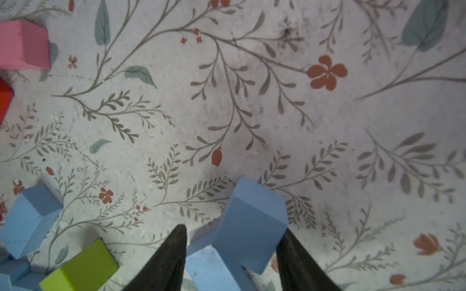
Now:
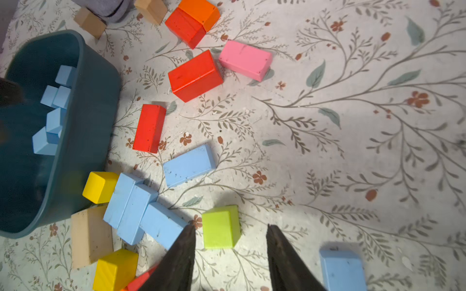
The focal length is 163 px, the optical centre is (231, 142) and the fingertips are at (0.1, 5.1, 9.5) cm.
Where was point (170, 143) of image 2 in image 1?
[8, 201]
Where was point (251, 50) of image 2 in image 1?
out of view
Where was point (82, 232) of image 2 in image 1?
out of view
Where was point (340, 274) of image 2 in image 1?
[201, 269]
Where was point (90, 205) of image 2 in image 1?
out of view
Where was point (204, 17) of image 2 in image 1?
out of view
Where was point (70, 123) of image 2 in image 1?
out of view
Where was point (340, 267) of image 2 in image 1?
[199, 261]
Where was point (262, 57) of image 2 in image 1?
[15, 32]
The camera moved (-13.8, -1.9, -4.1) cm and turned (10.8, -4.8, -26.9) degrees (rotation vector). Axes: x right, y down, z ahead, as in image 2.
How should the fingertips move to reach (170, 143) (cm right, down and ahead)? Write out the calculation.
Same point in image 1: (8, 201)
Lens distortion: small
Without the rotation = (8, 201) rotated by (-10.8, 4.8, 26.9) degrees = (30, 129)
Disparity in x = 30 − 170 = -140 px
Pixels from centre = 30 − 231 = -201 px
Depth = (focal length × move right − pixels from centre × move ahead) / disparity = (163 × (-13.8) − (-201) × (-4.1)) / (-140) = (-2249.4 − 824.1) / (-140) = -3073.5 / (-140) = 22.0 cm
Right of the camera = (x − centre x) × depth / focal length = (170 − 231) × 22.0 / 163 = -8.2 cm
Down from the camera = (y − centre y) × depth / focal length = (143 − 142) × 22.0 / 163 = 0.1 cm
From the fingertips = (right, down, depth) − fingertips = (-8.2, 0.1, 22.0) − (0.1, 5.1, 9.5) = (-8.3, -5.0, 12.5) cm
Between the fingers? no
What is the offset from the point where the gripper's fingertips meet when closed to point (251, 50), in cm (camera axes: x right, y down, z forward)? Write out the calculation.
Same point in image 1: out of view, so can't triangulate
Depth ≈ 19.4 cm
Right of the camera ≈ 2.4 cm
Down from the camera ≈ -10.2 cm
From the fingertips = (right, down, depth) − fingertips = (2.4, -10.2, 19.4) − (0.1, 5.1, 9.5) = (2.3, -15.3, 9.9) cm
Between the fingers? no
